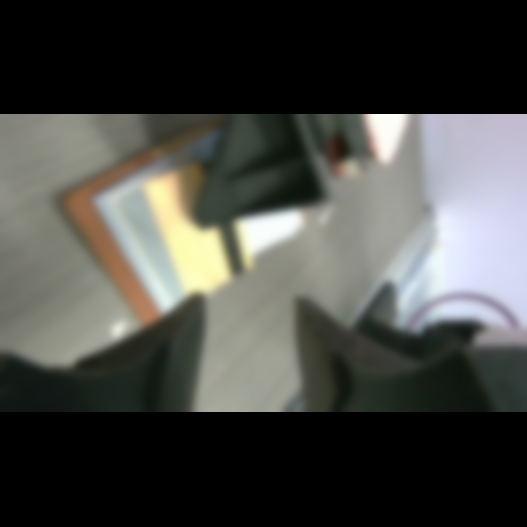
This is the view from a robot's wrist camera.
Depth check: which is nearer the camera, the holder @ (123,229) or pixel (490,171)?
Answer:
The holder @ (123,229)
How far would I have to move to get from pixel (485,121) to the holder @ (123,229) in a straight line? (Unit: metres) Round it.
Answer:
0.54 metres
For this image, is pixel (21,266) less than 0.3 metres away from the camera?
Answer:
Yes
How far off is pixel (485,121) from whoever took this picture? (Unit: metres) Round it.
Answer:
0.48 metres
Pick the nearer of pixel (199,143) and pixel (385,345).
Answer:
Pixel (199,143)
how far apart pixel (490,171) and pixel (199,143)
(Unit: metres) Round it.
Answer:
0.51 metres
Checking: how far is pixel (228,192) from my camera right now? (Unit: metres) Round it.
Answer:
0.18 metres
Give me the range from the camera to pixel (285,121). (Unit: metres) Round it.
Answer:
0.15 metres
